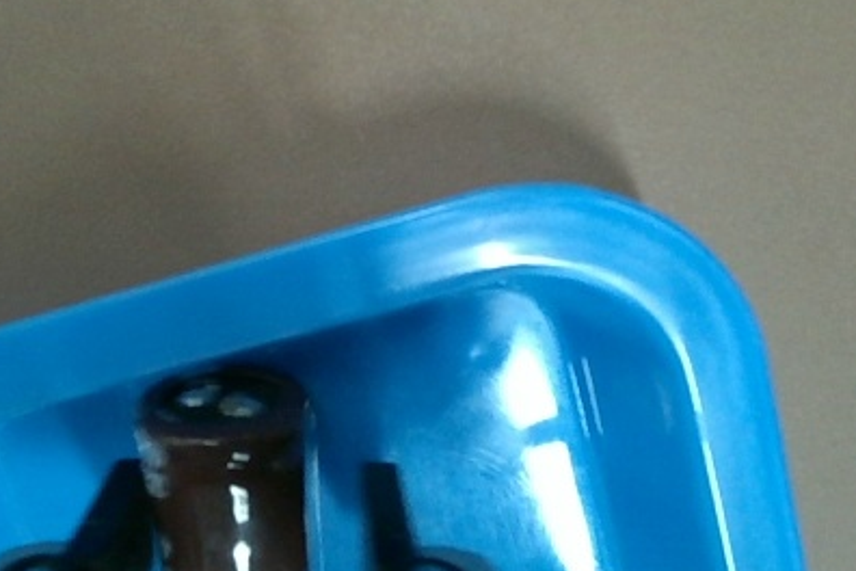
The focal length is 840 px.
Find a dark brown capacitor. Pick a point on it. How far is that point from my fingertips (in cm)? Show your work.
Where the fingertips would meet: pixel (254, 538), depth ≈ 16.4 cm
Dark brown capacitor: pixel (221, 437), depth ≈ 13.0 cm
Forward = object depth − fingertip depth = 13.0 − 16.4 = -3.4 cm
Right of the fingertips ≈ -0.3 cm
Down from the fingertips ≈ -2.9 cm
Distance = √(forward² + right² + down²) = √((-3.4)² + (-0.3)² + (-2.9)²) = 4.5 cm
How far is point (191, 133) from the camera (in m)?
0.149
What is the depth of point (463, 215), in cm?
11.6
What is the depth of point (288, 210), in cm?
15.2
